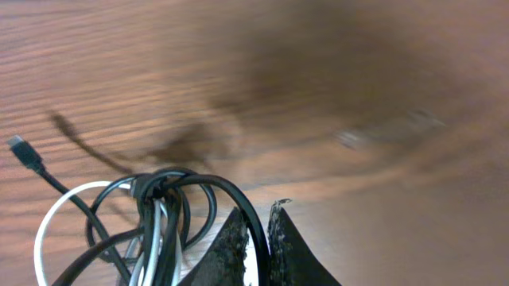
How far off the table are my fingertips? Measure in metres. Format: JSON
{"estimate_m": 0.110}
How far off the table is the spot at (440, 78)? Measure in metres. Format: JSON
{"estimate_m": 0.000}
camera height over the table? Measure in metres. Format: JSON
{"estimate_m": 0.206}
